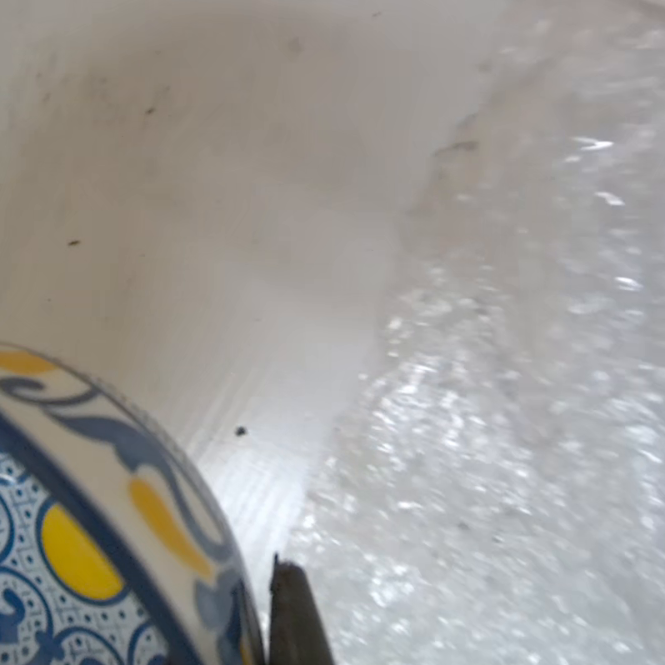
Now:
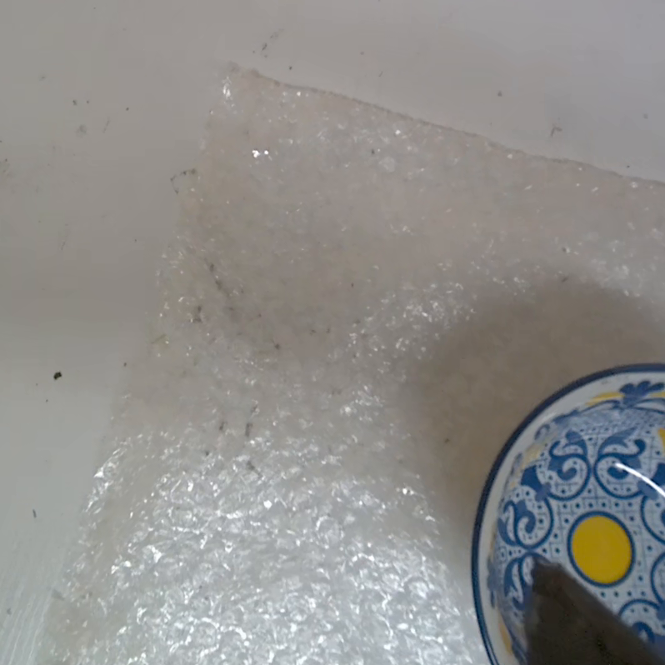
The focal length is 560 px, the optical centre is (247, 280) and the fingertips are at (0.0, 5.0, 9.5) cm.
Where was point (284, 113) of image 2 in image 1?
[648, 74]
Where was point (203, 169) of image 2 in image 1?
[486, 148]
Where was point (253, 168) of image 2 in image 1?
[569, 164]
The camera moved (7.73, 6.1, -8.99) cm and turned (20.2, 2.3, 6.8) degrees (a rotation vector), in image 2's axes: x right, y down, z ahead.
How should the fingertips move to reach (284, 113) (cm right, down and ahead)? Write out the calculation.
Match in image 1: (648, 74)
Lens distortion: small
With the camera's turn undone = (648, 74) rotated by (-20.2, -2.3, -6.8) degrees = (574, 243)
Shift in x = 574 - 284 = 290 px
Pixels from centre = 574 - 247 = 327 px
Depth = (focal length × move right - pixels from centre × move ahead) / shift = (560 × 7.73 - 327 × (-8.99)) / 290 = (4328.8 - (-2939.73)) / 290 = 7268.53 / 290 = 25.1 cm
Right of the camera ≈ 1.7 cm
Down from the camera ≈ -7.0 cm
From the fingertips = (right, down, depth) - fingertips = (1.7, -7.0, 25.1) - (0.0, 5.0, 9.5) = (1.7, -12.0, 15.6) cm
If I closed now, would that point be between the fingertips? no
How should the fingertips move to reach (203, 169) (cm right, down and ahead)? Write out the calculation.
Match in image 1: (486, 148)
Lens distortion: small
With the camera's turn undone = (486, 148) rotated by (-20.2, -2.3, -6.8) degrees = (449, 323)
Shift in x = 449 - 203 = 246 px
Pixels from centre = 449 - 247 = 202 px
Depth = (focal length × move right - pixels from centre × move ahead) / shift = (560 × 7.73 - 202 × (-8.99)) / 246 = (4328.8 - (-1815.98)) / 246 = 6144.78 / 246 = 25.0 cm
Right of the camera ≈ -1.9 cm
Down from the camera ≈ -4.6 cm
From the fingertips = (right, down, depth) - fingertips = (-1.9, -4.6, 25.0) - (0.0, 5.0, 9.5) = (-1.9, -9.6, 15.5) cm
If I closed now, would that point be between the fingertips? no
